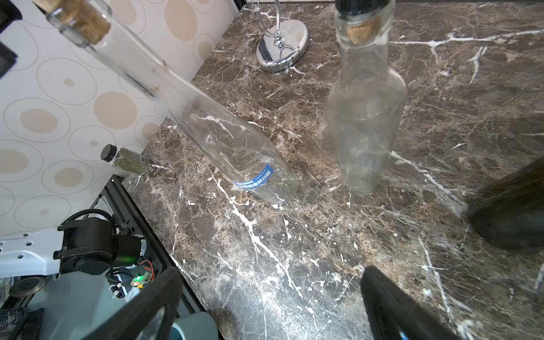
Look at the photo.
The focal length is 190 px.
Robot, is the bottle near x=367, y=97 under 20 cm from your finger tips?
yep
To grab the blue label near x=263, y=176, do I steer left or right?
left
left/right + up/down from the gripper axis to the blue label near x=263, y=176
0.011 m to the left, 0.029 m down
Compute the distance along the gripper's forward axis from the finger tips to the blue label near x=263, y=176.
0.153 m
